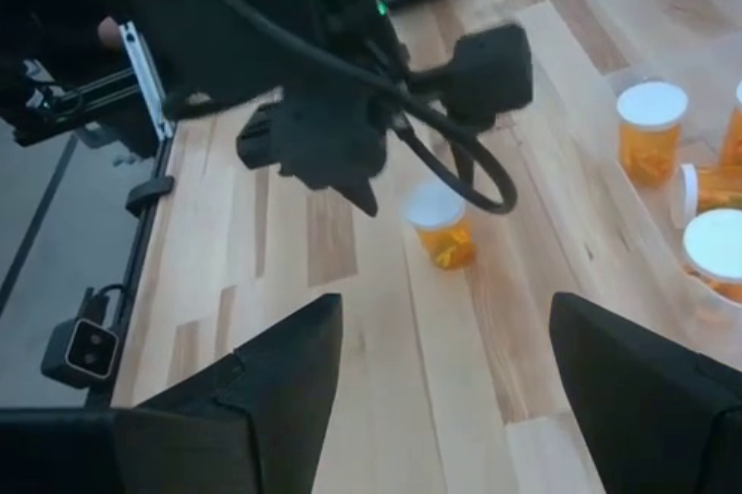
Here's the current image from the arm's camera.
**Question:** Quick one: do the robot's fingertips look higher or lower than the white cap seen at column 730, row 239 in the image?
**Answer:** Lower.

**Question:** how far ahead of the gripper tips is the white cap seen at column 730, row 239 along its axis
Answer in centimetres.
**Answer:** 14.9cm.

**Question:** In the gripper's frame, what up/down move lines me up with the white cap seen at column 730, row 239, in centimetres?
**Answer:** Down by 4.3cm.

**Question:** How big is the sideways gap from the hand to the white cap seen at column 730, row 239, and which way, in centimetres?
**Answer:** Right by 16.9cm.

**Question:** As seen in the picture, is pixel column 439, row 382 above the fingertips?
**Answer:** No.

